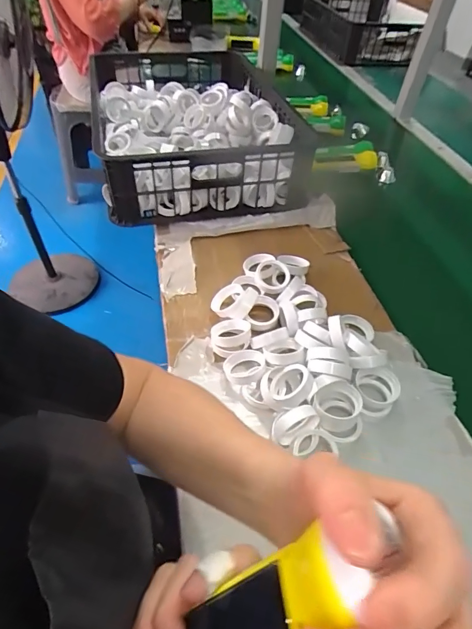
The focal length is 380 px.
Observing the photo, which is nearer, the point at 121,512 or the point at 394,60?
the point at 121,512

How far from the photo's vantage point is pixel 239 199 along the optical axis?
746 millimetres

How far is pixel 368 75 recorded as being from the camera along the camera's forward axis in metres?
1.53

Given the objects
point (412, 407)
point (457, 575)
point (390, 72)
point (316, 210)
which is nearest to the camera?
point (457, 575)

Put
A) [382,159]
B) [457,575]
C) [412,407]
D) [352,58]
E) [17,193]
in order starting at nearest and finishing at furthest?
[457,575]
[412,407]
[382,159]
[17,193]
[352,58]

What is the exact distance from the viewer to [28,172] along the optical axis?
209.0 centimetres

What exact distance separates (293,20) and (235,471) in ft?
8.14

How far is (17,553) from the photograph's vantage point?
17.0 cm

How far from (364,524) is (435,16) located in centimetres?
142.1

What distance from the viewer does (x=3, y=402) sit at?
0.698 ft

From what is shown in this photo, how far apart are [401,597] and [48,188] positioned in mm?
2412

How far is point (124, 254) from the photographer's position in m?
2.10

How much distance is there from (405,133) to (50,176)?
1.84m

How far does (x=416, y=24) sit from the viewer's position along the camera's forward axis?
1433 millimetres

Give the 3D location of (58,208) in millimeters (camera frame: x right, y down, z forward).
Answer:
(-1003, -600, 2136)

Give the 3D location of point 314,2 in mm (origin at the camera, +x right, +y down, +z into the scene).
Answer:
(358, -1426, 1729)

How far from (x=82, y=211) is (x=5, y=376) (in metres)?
2.14

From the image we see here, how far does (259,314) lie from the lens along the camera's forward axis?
58.6 centimetres

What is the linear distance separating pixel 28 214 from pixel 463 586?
1.62m

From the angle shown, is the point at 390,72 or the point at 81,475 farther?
the point at 390,72

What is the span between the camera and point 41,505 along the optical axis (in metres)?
0.18

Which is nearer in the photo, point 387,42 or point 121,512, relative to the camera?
point 121,512

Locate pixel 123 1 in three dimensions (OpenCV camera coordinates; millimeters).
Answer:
(-431, -1200, 1450)
